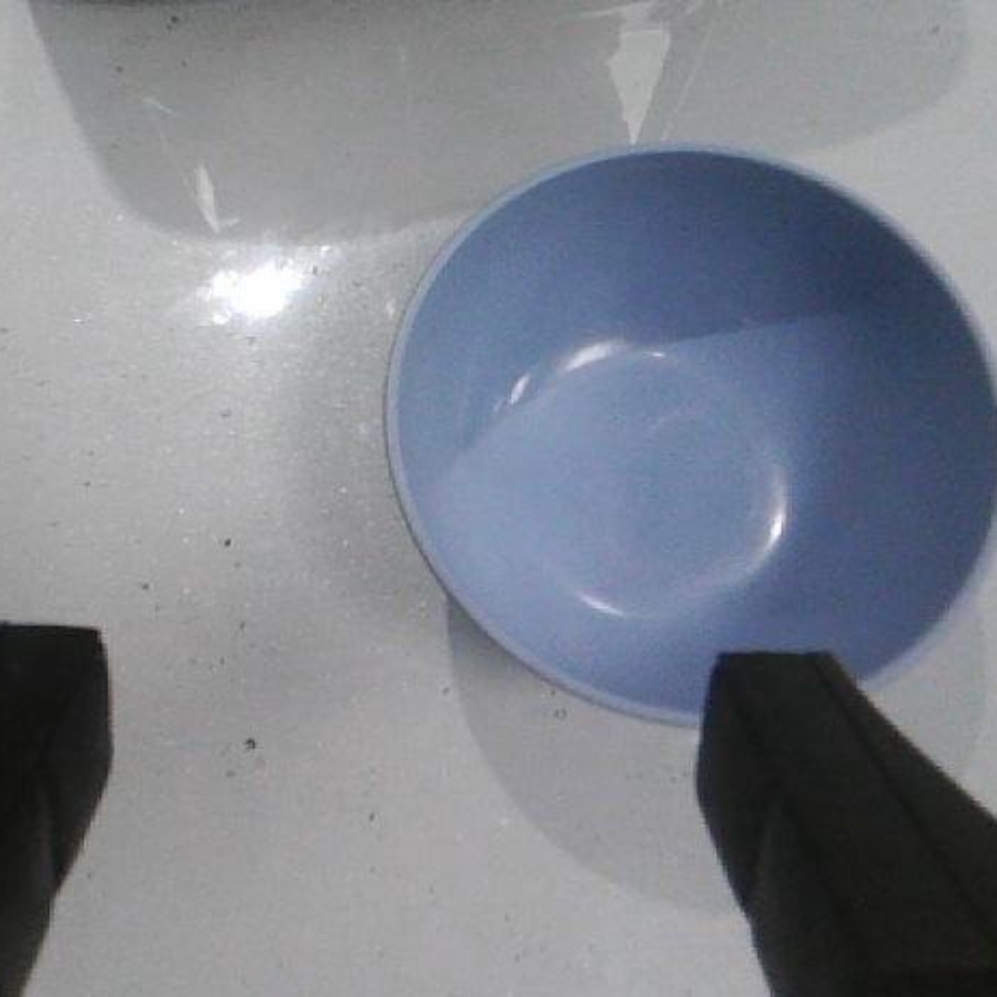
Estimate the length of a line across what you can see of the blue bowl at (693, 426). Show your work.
Actual span ≈ 13.4 cm
Edge pixels: (400, 498), (986, 357)
Span in the image = √((986 - 400)² + (498 - 357)²) = 603 px
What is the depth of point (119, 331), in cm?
30.4
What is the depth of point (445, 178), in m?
0.319
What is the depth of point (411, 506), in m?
0.224
